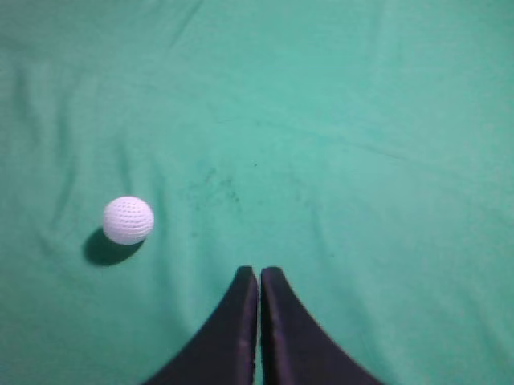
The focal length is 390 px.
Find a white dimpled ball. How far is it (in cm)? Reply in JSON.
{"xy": [127, 216], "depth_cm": 30.2}
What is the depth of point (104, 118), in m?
0.41
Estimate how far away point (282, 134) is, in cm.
39.8
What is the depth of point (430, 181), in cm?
37.2
